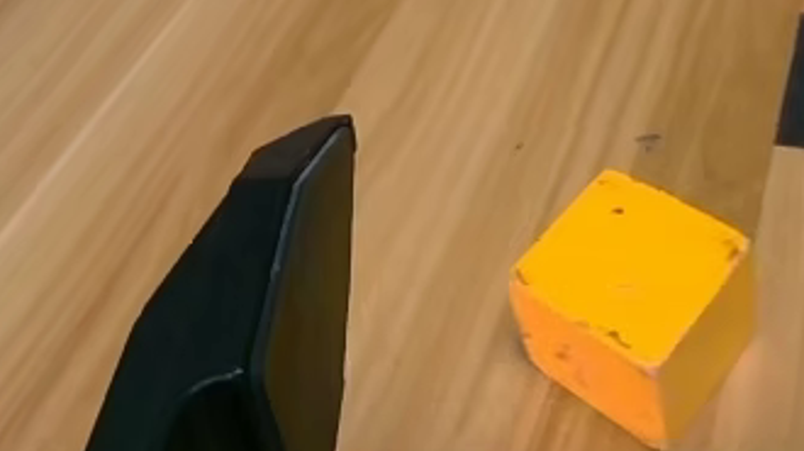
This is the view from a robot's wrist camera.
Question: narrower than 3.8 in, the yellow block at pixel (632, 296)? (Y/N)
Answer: Y

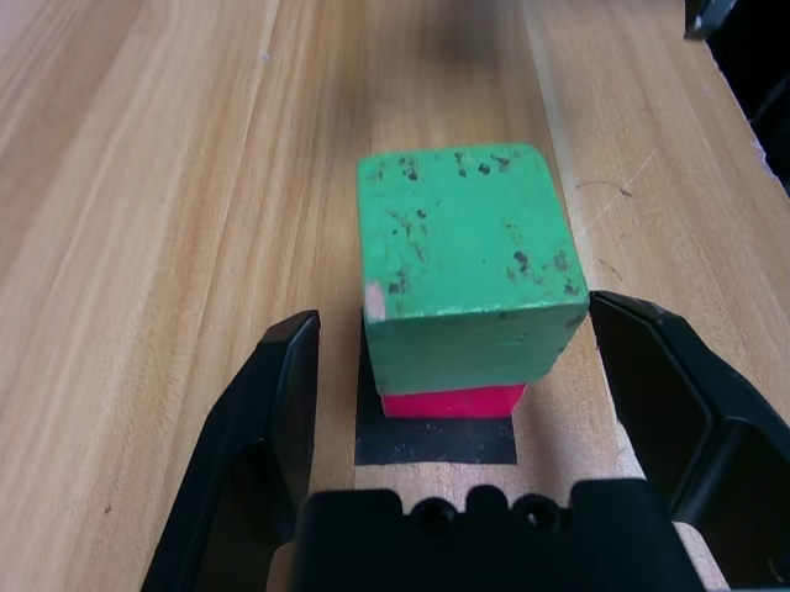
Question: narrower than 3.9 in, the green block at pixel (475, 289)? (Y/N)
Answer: Y

